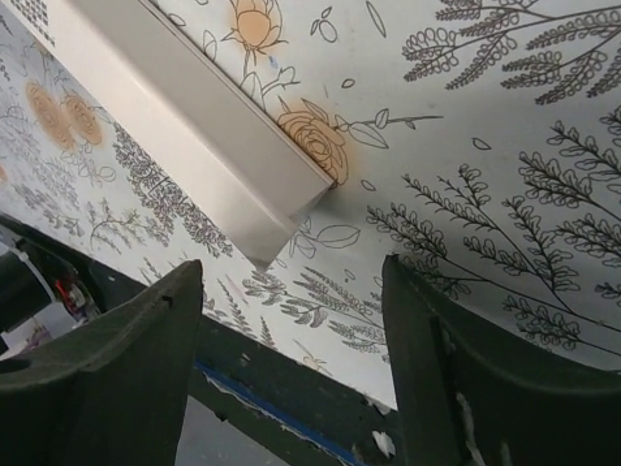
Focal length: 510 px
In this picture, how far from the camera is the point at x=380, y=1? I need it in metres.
It's roughly 0.107 m from the lens.
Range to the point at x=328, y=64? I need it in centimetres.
Roughly 12.6 cm from the viewpoint.
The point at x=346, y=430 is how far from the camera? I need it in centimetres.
About 25.3 cm.
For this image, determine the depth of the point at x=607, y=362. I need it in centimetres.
Somewhere near 12.5 cm.
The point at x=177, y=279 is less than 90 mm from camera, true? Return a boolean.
false
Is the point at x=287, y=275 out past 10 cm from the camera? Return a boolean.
true
